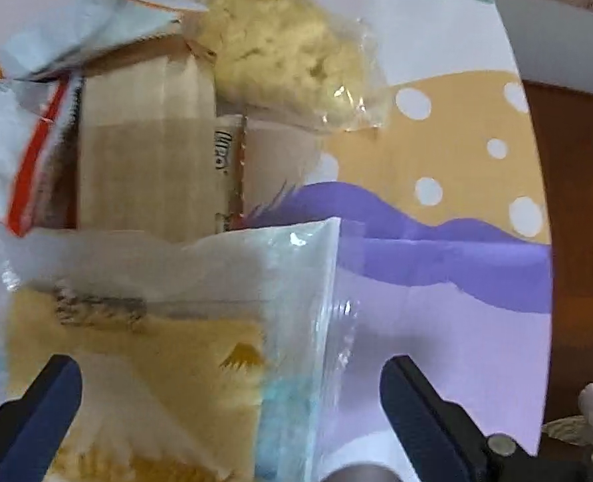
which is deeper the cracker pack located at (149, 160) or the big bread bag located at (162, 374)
The cracker pack.
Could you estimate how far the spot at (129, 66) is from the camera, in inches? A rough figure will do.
5 in.
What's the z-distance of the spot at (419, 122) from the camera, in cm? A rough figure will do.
17 cm.
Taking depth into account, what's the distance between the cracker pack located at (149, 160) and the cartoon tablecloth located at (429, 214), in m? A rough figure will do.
0.11 m.
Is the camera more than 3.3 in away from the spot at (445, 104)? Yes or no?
Yes.
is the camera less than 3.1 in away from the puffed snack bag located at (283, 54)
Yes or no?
No.
